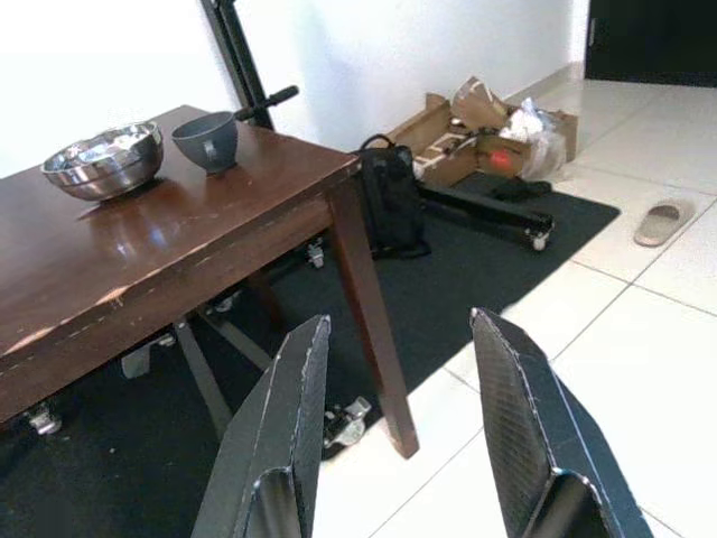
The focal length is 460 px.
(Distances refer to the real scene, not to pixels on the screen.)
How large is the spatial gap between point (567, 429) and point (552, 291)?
120.1 centimetres

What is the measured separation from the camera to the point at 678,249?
118.9cm

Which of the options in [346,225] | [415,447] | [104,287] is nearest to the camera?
[104,287]

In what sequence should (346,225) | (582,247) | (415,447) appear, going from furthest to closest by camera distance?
(582,247) → (415,447) → (346,225)

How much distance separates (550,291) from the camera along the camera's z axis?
46.49 inches

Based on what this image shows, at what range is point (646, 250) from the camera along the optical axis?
1.213 m

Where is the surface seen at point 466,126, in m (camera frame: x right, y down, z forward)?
(0.377, -0.514, 1.652)

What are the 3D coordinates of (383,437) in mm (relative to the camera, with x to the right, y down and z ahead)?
(47, 372, 997)

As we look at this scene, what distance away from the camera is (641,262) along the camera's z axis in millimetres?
1182

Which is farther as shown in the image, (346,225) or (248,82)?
(248,82)

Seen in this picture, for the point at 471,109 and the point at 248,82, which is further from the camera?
the point at 471,109

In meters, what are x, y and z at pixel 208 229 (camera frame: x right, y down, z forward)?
(-0.173, -0.043, 0.513)

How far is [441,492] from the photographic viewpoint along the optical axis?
87.0 cm

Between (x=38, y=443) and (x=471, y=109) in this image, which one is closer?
(x=38, y=443)

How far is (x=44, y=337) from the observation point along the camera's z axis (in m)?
0.423

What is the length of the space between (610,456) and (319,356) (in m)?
0.055

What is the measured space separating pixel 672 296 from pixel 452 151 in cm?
83.3

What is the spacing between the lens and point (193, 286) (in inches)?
19.71

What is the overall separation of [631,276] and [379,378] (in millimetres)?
767

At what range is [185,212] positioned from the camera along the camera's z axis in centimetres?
56.2

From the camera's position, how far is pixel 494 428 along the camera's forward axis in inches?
3.65

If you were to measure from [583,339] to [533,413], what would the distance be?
1087mm

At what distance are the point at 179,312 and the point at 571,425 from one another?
19.49 inches
